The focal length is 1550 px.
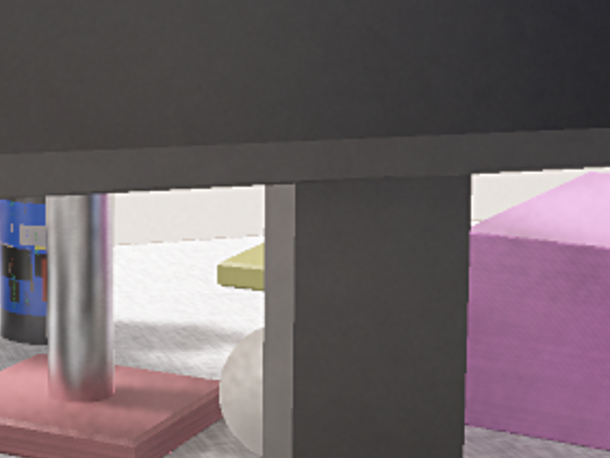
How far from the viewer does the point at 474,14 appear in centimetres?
43.4

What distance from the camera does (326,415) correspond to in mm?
452

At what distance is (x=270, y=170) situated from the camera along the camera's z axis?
0.421 metres

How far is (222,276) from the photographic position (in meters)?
0.880

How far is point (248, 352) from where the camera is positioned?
58.9cm

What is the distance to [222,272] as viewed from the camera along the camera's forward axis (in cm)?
87.9

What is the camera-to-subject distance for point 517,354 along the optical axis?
0.637m
